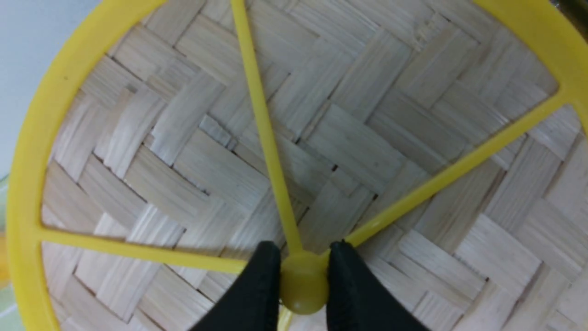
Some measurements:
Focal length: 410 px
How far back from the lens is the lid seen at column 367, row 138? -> 141 mm.
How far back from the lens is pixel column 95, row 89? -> 149 mm.
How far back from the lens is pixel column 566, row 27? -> 128 mm.
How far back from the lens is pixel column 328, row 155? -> 142 mm.
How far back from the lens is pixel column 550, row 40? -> 131 mm.
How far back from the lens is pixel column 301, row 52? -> 141 mm.
